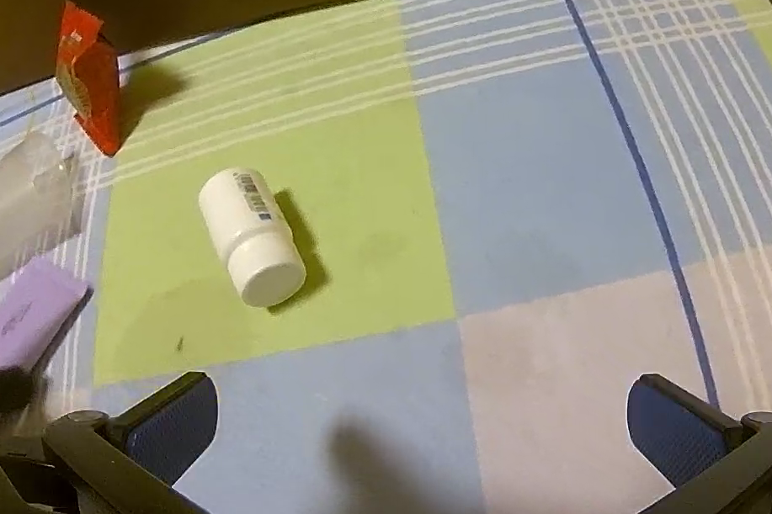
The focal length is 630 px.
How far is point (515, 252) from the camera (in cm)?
21.4
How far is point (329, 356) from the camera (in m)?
0.209
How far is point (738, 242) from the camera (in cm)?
19.8
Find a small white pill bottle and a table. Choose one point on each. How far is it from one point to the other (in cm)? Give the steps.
Small white pill bottle: at (248, 235), depth: about 20.8 cm
Table: at (508, 185), depth: about 22.7 cm
Gap in the image plane: about 9.2 cm
Depth gap = 22.7 - 20.8 = 1.9 cm
Distance = sqrt(gap in the image plane^2 + depth gap^2) = sqrt(9.2^2 + 1.9^2) = 9.4 cm
